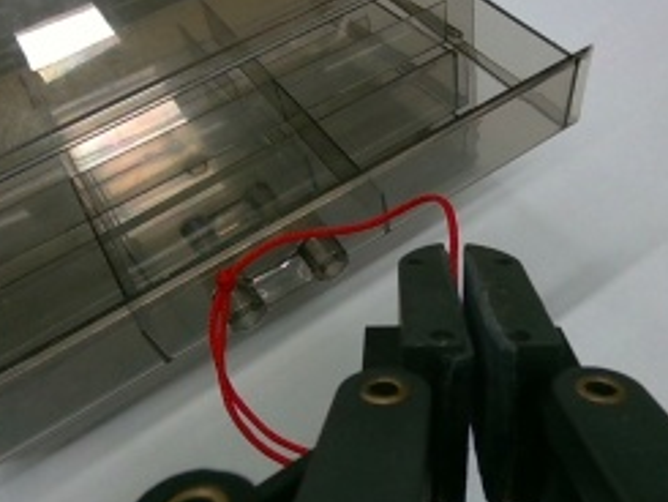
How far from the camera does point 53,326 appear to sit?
21.4 cm

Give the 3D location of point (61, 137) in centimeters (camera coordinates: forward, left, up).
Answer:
(17.7, 7.6, 3.2)

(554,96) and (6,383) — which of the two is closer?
(6,383)

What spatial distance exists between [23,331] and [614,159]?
25.7cm

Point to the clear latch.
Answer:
[284, 279]

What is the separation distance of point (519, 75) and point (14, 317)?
0.186m

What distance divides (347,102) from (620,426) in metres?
0.180

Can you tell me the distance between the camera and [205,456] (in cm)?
22.1

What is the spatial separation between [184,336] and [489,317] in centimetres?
10.0

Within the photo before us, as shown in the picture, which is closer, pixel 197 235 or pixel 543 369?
pixel 543 369

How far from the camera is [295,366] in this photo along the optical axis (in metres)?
0.237

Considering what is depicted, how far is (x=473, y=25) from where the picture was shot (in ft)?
0.681

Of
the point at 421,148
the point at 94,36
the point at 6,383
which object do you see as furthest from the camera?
the point at 94,36

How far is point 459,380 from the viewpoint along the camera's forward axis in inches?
3.01

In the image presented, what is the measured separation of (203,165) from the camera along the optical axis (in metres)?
0.209

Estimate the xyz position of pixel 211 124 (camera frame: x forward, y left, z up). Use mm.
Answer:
(201, 40, 42)

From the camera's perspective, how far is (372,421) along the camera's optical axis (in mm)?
66

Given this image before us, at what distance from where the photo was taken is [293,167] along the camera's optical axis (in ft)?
0.716
